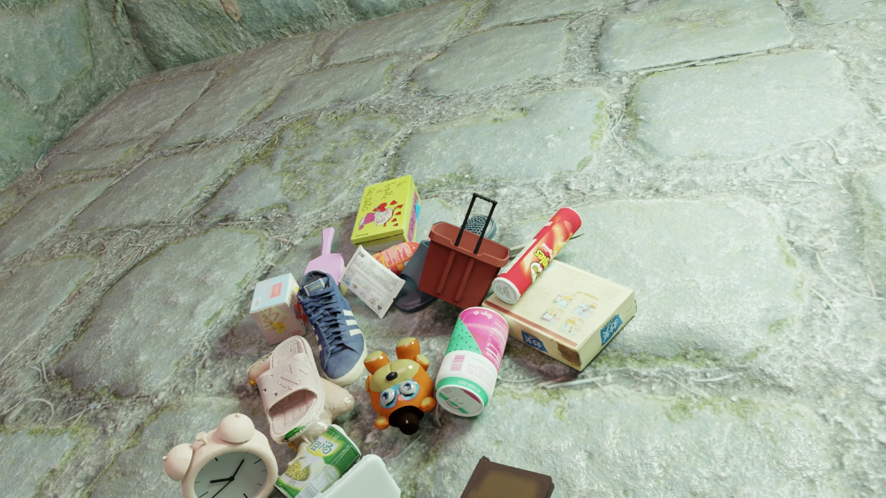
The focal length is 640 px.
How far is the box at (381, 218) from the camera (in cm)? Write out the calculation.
Edge pixels: (386, 180), (386, 248)
Actual span parallel to the image plane ≈ 15.1 cm
Apparent span = 248 - 180 = 68 px
Depth = focal length × actual span / apparent span = 640 × 15.1 / 68 = 142.1 cm
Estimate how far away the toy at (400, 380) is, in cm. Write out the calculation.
Edge pixels: (407, 337), (407, 434)
Actual span parallel to the image plane ≈ 15.5 cm
Apparent span = 434 - 337 = 97 px
Depth = focal length × actual span / apparent span = 640 × 15.5 / 97 = 102.3 cm
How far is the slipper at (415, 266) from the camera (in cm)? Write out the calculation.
Edge pixels: (482, 214), (397, 308)
Actual span parallel to the image plane ≈ 24.8 cm
Apparent span = √((482 - 397)² + (308 - 214)²) = 127 px
Depth = focal length × actual span / apparent span = 640 × 24.8 / 127 = 125.0 cm
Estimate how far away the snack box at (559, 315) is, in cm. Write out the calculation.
Edge pixels: (492, 294), (603, 348)
Actual span parallel to the image plane ≈ 20.6 cm
Apparent span = √((603 - 492)² + (348 - 294)²) = 123 px
Depth = focal length × actual span / apparent span = 640 × 20.6 / 123 = 107.2 cm
